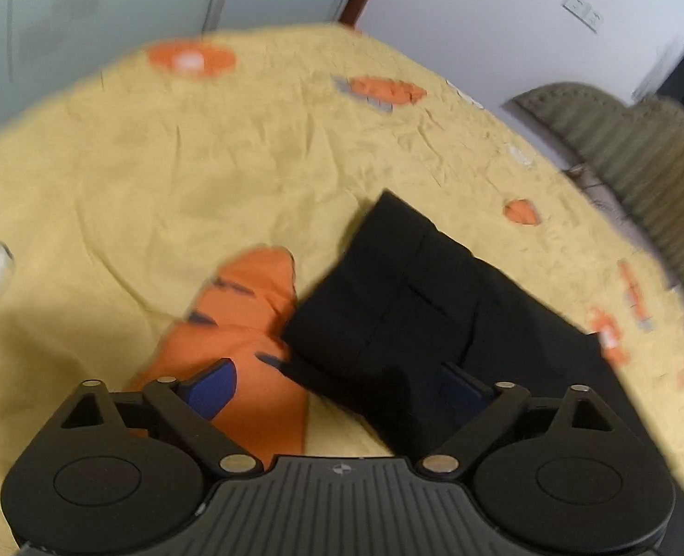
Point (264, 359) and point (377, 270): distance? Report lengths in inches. 4 in
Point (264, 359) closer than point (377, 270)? Yes
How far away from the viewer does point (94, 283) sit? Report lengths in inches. 6 in
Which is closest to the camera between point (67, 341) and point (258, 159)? Point (67, 341)
